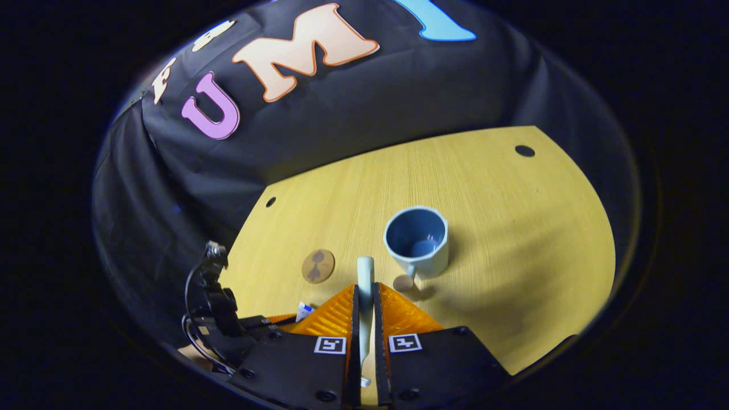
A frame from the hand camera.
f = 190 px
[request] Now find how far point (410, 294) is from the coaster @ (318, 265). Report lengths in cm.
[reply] 22.8 cm
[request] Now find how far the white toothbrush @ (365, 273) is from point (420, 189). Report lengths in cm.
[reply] 29.6 cm
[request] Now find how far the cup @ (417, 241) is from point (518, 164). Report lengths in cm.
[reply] 32.4 cm
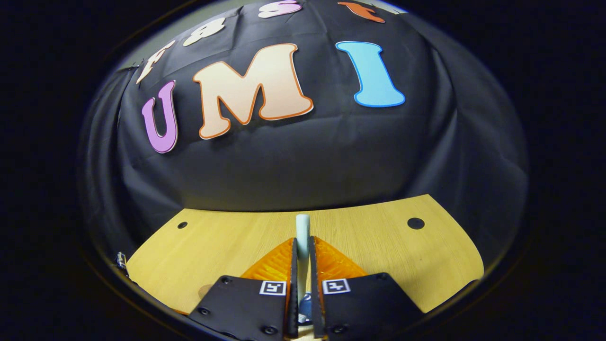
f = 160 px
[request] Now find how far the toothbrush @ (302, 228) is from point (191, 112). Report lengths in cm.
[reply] 53.0 cm
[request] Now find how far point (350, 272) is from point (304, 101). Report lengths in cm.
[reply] 42.8 cm
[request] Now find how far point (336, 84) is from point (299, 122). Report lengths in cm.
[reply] 17.3 cm
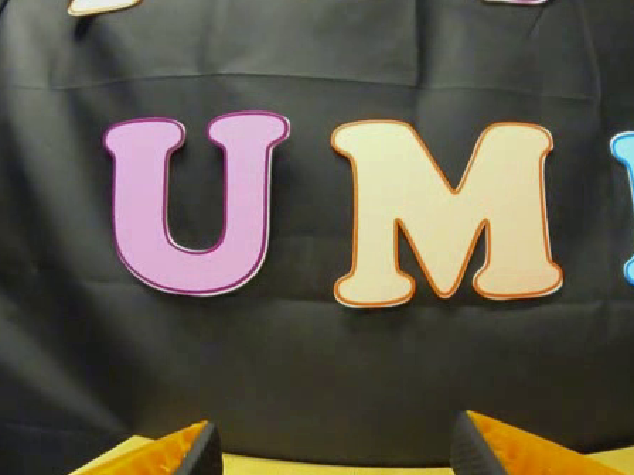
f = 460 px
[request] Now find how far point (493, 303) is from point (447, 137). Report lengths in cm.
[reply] 28.6 cm
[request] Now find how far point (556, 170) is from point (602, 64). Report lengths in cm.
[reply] 26.2 cm
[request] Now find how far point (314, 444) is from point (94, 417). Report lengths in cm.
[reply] 38.2 cm
